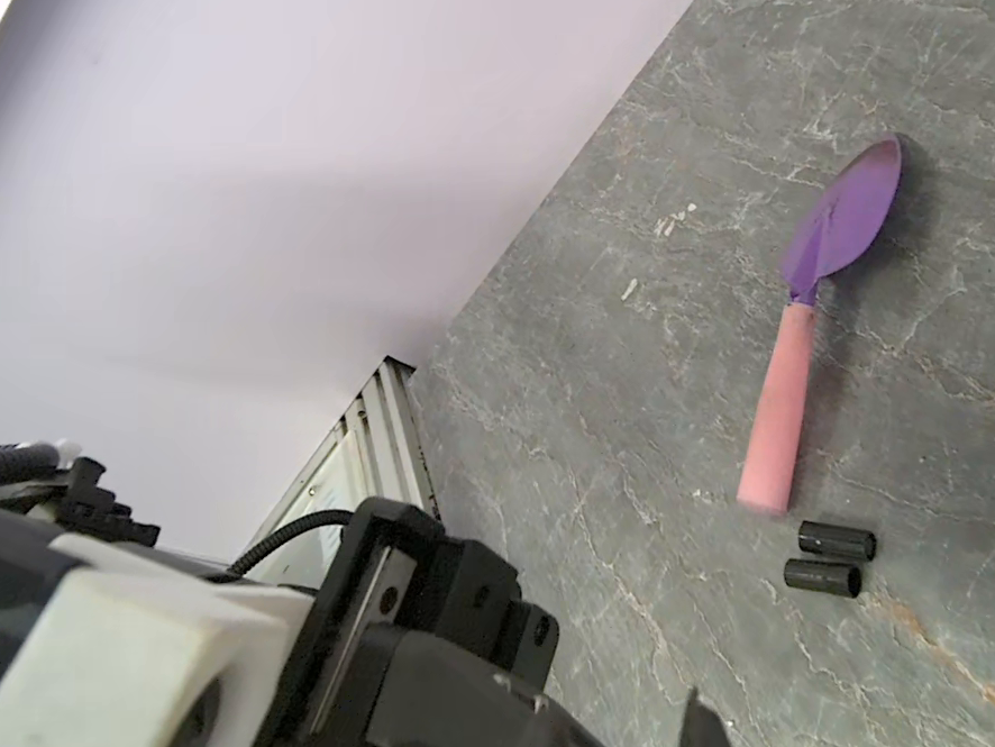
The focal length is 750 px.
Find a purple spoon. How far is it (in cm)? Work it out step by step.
Pixel: (841, 225)
Edges: (743, 503), (865, 150)
Apparent size = sqrt((865 - 743)^2 + (503 - 150)^2) = 373 px
True size ≈ 19.4 cm
Distance = focal length * true size / apparent size = 750 * 19.4 / 373 = 39.0 cm
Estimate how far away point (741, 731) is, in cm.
35.7
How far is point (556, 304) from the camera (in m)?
0.58
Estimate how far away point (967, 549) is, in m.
0.32
